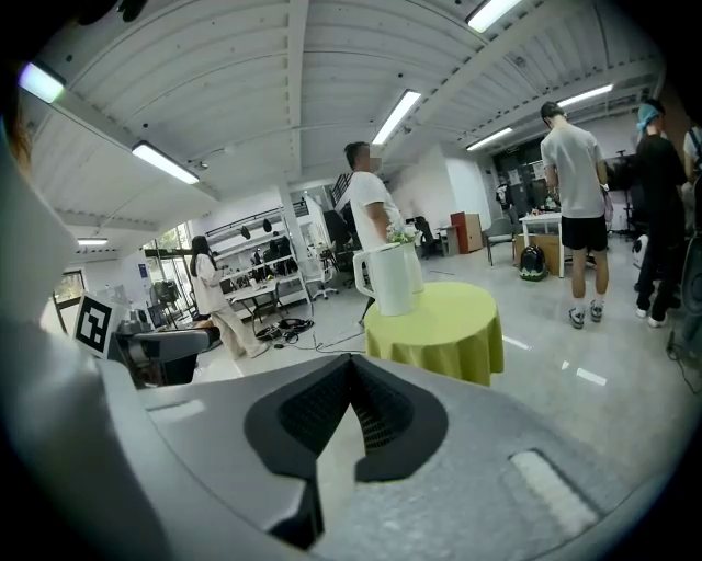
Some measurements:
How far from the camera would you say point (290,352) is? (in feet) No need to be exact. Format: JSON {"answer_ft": 5}
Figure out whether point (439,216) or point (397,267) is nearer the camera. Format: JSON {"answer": "point (397,267)"}
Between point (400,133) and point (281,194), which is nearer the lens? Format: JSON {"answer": "point (400,133)"}
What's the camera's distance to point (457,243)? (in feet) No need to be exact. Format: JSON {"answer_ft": 12}
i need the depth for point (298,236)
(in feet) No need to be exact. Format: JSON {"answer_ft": 11}
